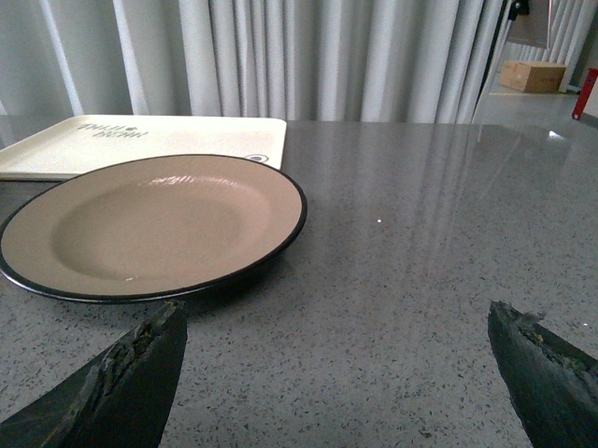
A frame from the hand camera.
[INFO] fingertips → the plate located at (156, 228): 26 centimetres
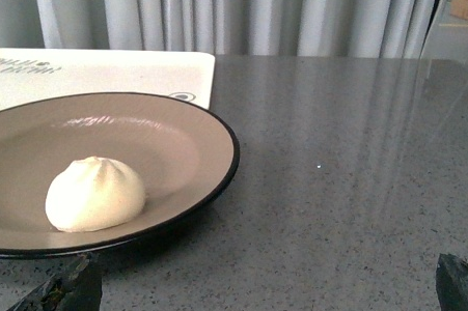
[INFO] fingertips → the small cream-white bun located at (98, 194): 15 centimetres
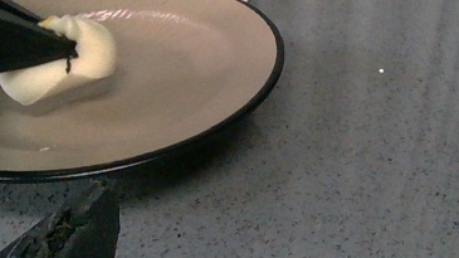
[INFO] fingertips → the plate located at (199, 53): 25 centimetres
